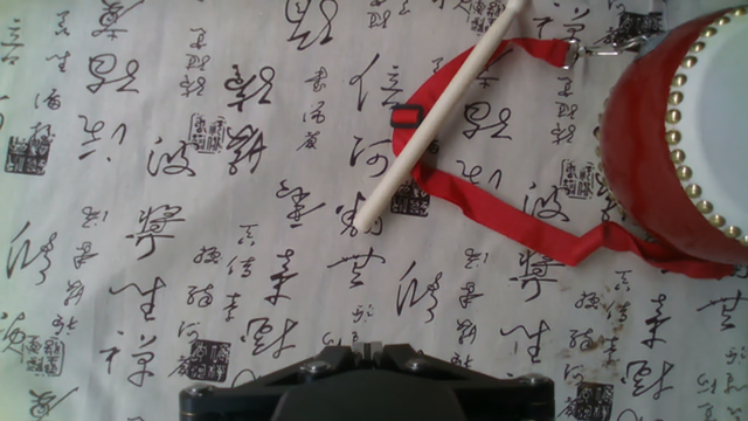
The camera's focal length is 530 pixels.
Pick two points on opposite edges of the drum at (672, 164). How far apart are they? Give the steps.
Physical size ≈ 15.1 cm
Endpoints: (672, 30), (672, 246)
Size in pixels = 246 − 30 = 216 px
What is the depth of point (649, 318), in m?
0.432
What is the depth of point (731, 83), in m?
0.328
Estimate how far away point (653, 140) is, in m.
0.347
